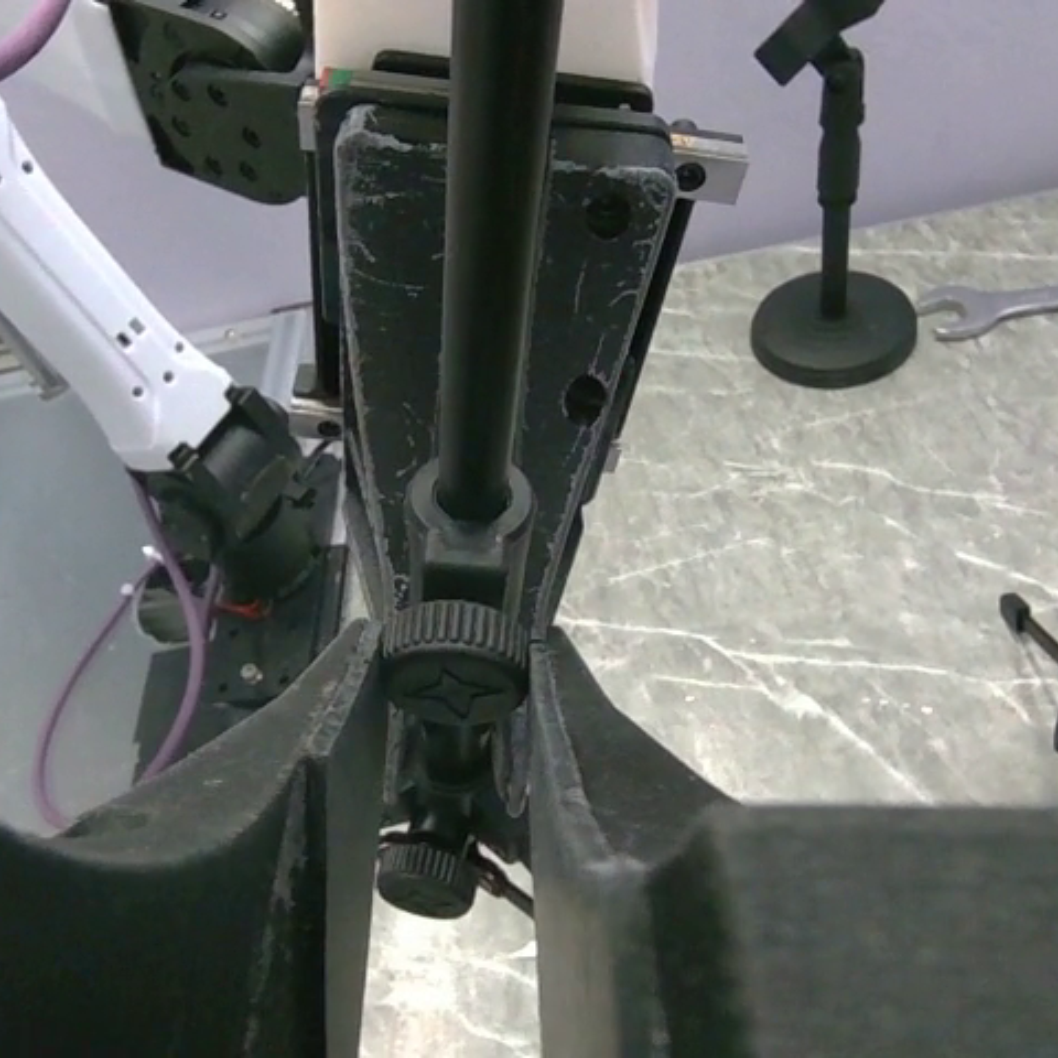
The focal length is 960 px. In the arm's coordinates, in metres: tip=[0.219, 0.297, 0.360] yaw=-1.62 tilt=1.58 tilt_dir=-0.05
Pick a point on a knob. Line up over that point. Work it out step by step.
Knob: at (452, 657)
Where the gripper would land: (458, 644)
Error right in the image ~ 0.003 m
Error up in the image ~ -0.011 m
Image right, in the arm's axes = (cos(yaw), sin(yaw)) = (cos(-1.62), sin(-1.62)) = (-0.049, -0.999)
Image up, in the arm's axes = (-sin(yaw), cos(yaw)) = (0.999, -0.049)
Move = error right * image right + error up * image up = 0.003 * (-0.049, -0.999) + (-0.011) * (0.999, -0.049) = (-0.011, -0.002) m
New position = tip + move = (0.219, 0.297) + (-0.011, -0.002) = (0.208, 0.295) m
Distance to move = sqrt((-0.011)**2 + (-0.002)**2) = 0.011 m
Lined up before moving (within 0.02 m)? 0.011 < 0.02, so yes
